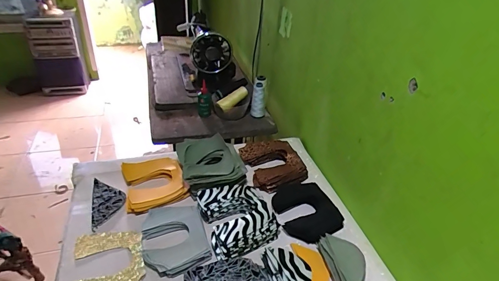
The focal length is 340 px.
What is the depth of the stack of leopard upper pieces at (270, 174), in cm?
88.5
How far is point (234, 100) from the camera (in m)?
1.084
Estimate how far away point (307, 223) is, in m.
0.740
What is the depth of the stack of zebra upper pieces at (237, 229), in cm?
71.3
